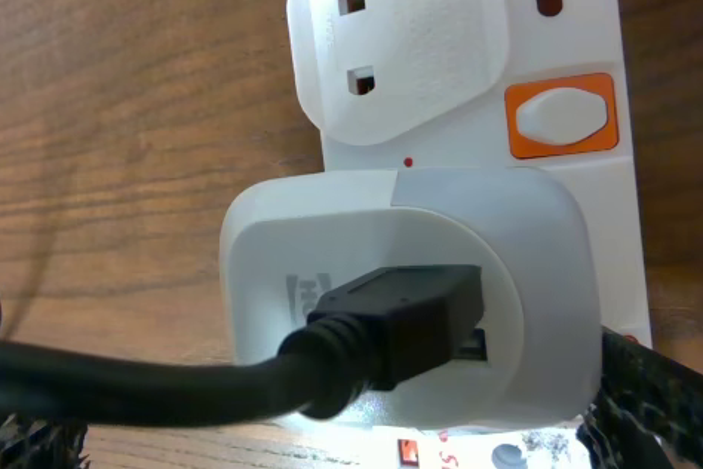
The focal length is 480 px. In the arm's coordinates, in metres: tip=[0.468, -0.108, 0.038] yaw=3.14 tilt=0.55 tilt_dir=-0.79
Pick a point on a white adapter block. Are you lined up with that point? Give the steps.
White adapter block: at (322, 227)
Spot straight below the gripper: (380, 317)
Offset right in the image ≈ 0.007 m (as if seen from straight overhead; perspective puts the point's pixel left of the landing spot)
Offset up in the image ≈ 0.031 m
Image right, in the arm's axes = (cos(yaw), sin(yaw)) = (cos(3.14), sin(3.14)) = (-1.000, 0.002)
Image up, in the arm's axes = (-sin(yaw), cos(yaw)) = (-0.002, -1.000)
Move = offset right × image right + offset up × image up = 0.007 × (-1.000, 0.002) + 0.031 × (-0.002, -1.000) = (-0.007, -0.031) m
Target = tip + move = (0.468, -0.108) + (-0.007, -0.031) = (0.461, -0.139) m
Distance to move = √((-0.007)² + (-0.031)²) = 0.032 m
Lined up (within 0.02 m)? 0.032 ≥ 0.02, so no
